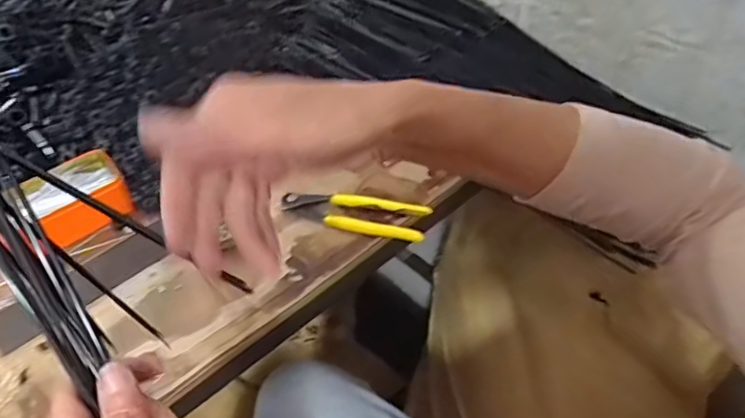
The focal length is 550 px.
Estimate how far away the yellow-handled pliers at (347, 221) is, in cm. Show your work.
Opposite edges: (282, 210), (423, 232)
Physical size across the view ≈ 15.8 cm
Apparent size = √((423 − 282)² + (232 − 210)²) = 143 px
Depth = focal length × physical size / apparent size = 550 × 15.8 / 143 = 60.8 cm
